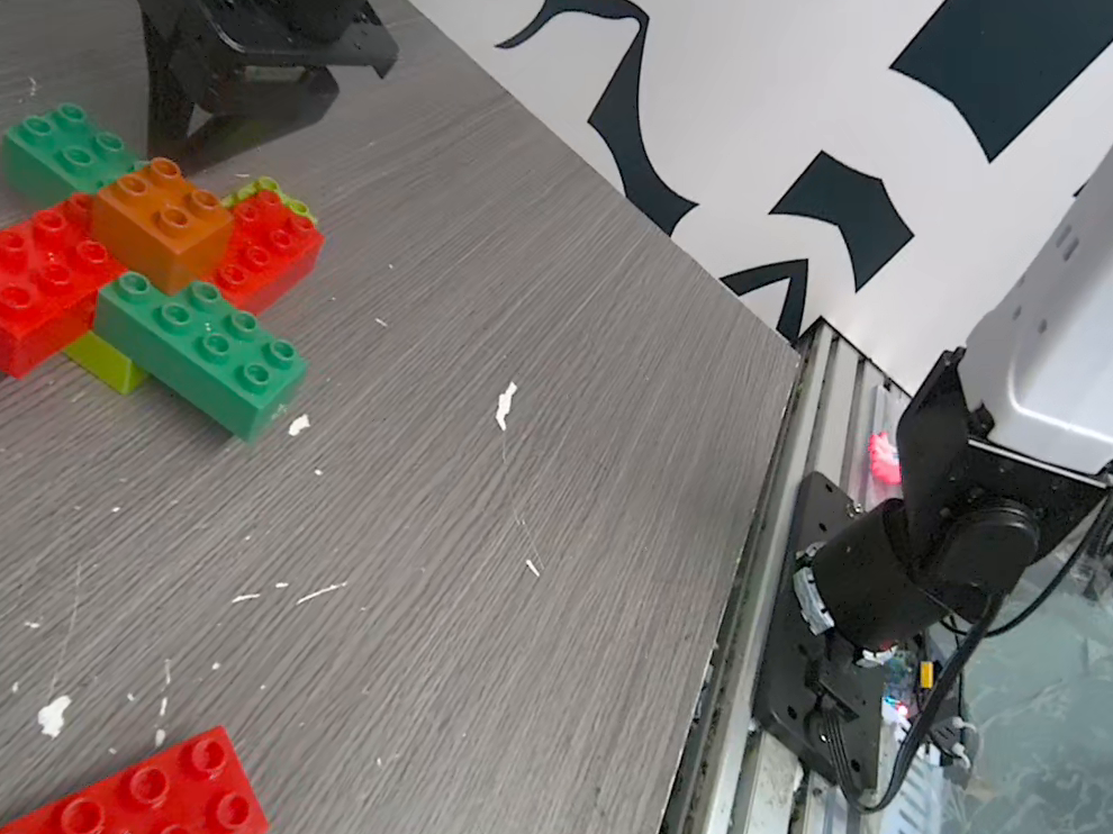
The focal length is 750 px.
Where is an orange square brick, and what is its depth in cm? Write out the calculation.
Location: (162, 219)
Endpoints: (127, 268), (194, 185)
Size in pixels = sqrt((194 - 127)^2 + (268 - 185)^2) = 107 px
Actual size: about 3.9 cm
Distance = focal length * actual size / size in pixels = 750 * 3.9 / 107 = 27.3 cm
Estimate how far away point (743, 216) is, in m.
0.65
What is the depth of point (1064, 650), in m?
0.59
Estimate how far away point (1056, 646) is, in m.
0.59
